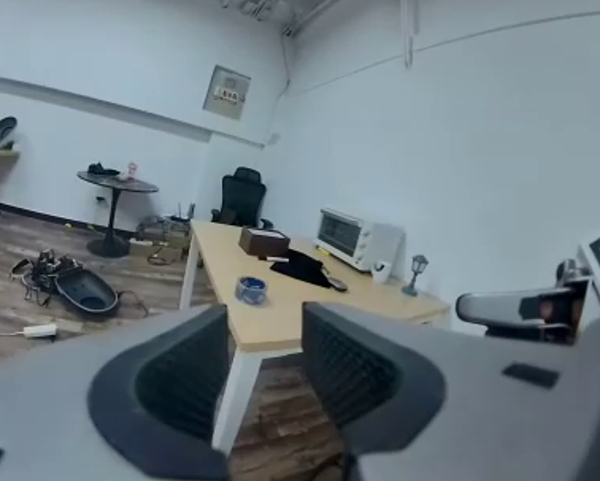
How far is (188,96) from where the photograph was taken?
207.0 centimetres

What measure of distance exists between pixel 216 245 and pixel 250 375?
0.61m

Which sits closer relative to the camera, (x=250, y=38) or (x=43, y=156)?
(x=43, y=156)

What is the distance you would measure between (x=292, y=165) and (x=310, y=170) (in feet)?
1.07

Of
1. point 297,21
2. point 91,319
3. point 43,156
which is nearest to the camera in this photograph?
point 91,319

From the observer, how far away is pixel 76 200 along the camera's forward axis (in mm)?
1915

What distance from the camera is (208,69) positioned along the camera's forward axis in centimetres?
206.1

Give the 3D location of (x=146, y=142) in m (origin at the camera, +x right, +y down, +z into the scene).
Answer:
(-1.655, -1.016, 2.094)

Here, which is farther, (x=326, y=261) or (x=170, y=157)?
(x=170, y=157)

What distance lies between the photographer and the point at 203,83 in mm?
2099

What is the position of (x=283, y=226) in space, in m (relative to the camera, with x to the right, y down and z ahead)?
(-0.163, -0.138, 2.380)

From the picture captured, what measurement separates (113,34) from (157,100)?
3.028 feet

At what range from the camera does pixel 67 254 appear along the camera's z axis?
1555 mm

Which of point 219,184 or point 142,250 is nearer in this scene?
point 142,250

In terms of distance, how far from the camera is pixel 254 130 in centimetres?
259.1

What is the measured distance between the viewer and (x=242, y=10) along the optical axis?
1.93 metres

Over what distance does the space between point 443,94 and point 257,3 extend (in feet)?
7.70

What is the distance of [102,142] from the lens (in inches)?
72.65

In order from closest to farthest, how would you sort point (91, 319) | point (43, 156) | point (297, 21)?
point (91, 319) → point (43, 156) → point (297, 21)

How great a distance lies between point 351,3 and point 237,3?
1.38 metres

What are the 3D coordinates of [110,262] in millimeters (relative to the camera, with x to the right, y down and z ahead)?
(-1680, 285, 1790)

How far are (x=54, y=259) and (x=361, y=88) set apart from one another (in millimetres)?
2672

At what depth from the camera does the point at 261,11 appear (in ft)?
6.36
